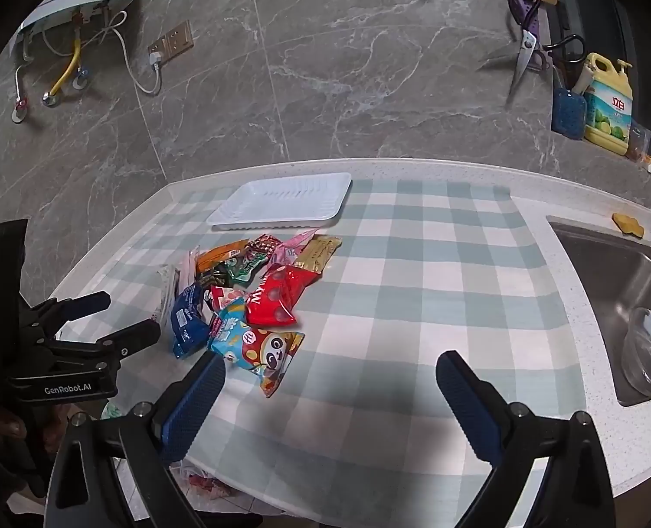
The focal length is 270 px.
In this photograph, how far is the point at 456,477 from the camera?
0.145 m

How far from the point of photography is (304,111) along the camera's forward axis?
503 millimetres

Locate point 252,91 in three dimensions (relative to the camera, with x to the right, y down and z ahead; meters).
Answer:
(-0.169, -0.399, 0.493)

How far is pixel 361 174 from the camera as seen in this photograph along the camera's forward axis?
21.79 inches

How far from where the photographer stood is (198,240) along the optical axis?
0.502 metres

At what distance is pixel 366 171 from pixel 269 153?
24.4 centimetres

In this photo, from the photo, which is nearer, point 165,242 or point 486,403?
point 486,403

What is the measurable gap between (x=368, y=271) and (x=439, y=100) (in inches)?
14.79

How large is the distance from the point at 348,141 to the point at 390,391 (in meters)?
0.493

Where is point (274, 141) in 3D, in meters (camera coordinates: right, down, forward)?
(-0.123, -0.293, 0.574)

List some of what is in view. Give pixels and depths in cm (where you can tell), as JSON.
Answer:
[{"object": "gray marble wall", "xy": [329, 85], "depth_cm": 45.1}, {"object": "yellow sponge", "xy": [628, 224]}, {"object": "cartoon panda", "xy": [254, 345], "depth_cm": 23.7}, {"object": "steel sink", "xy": [610, 281]}, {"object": "glass bowl", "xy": [649, 350]}, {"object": "yellow soap bottle", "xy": [609, 103]}]

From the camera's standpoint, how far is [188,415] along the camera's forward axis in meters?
0.067

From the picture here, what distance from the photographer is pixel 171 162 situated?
686mm

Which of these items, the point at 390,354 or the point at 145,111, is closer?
the point at 390,354

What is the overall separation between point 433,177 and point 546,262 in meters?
0.295

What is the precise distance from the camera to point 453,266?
0.335 metres

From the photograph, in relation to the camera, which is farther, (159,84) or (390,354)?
(159,84)

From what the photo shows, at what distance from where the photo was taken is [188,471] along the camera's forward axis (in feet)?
0.592
